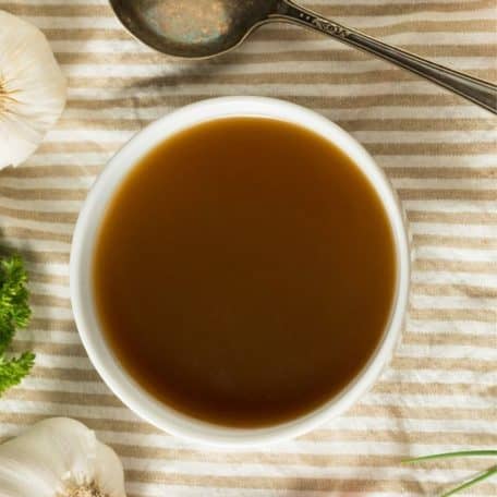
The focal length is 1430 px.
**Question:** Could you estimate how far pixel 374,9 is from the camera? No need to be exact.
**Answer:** 50 centimetres

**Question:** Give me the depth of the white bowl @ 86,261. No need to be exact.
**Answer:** 48 centimetres

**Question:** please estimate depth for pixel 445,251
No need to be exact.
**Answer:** 50 centimetres

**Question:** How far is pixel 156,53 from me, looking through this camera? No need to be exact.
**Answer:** 51 centimetres

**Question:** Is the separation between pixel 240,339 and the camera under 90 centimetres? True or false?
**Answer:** true

